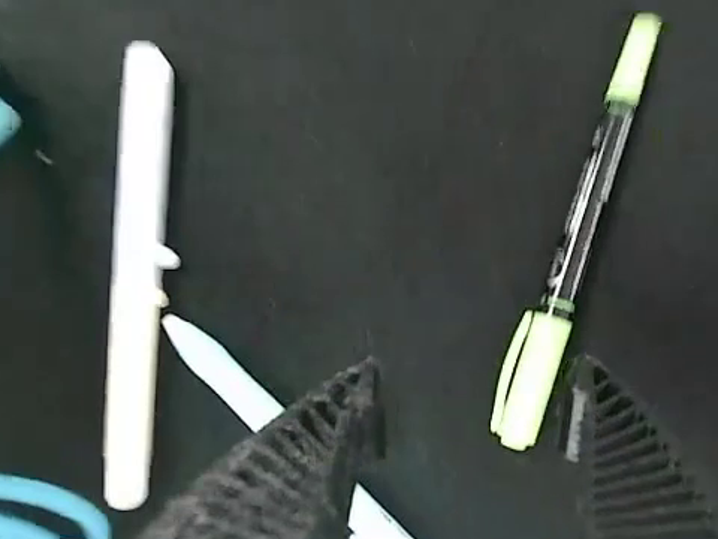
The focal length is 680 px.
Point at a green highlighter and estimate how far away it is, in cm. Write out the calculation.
Position in the image: (578, 231)
Endpoints: (507, 446), (636, 15)
Size in the image = sqrt((636 - 507)^2 + (446 - 15)^2) = 450 px
Real size: about 14.2 cm
Distance from the camera = focal length * real size / size in the image = 680 * 14.2 / 450 = 21.5 cm
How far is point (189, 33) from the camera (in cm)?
22.2
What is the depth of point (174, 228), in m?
0.220
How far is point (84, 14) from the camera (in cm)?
22.2
